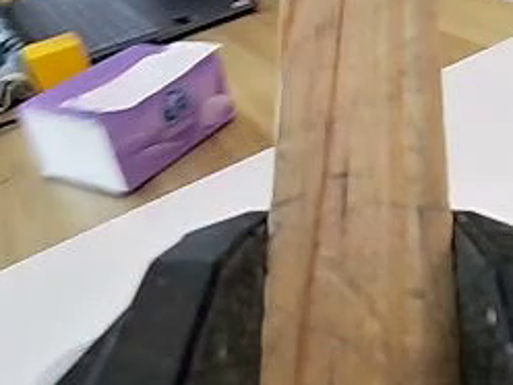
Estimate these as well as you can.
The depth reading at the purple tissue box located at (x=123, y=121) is forty-five centimetres.
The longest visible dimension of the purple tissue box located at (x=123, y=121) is sixteen centimetres.
